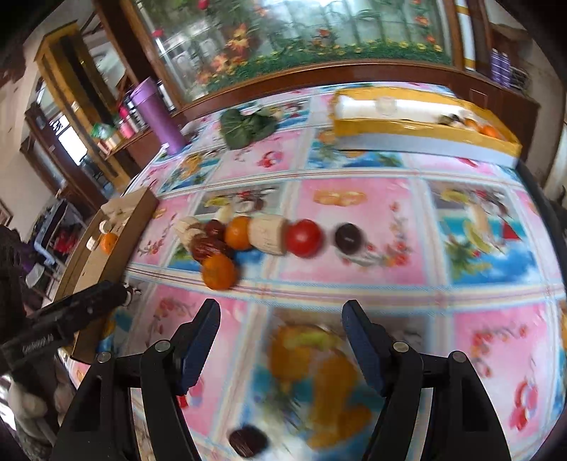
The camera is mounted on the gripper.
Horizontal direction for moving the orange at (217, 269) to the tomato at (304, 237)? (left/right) Right
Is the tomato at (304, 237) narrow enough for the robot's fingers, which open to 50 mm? Yes
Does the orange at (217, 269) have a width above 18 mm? Yes
